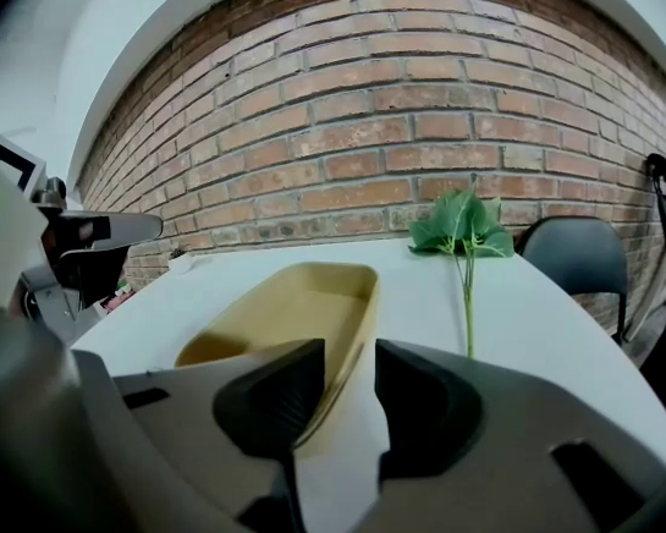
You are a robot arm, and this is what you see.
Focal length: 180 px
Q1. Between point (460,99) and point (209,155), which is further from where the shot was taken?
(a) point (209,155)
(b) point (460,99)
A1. a

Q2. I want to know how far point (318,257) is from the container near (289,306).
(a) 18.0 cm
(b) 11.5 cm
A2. a

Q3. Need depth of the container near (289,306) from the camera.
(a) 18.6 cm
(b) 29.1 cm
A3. a

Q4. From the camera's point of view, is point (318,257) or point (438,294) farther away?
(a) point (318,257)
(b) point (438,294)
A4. a

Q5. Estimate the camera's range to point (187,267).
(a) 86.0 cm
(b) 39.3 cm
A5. b

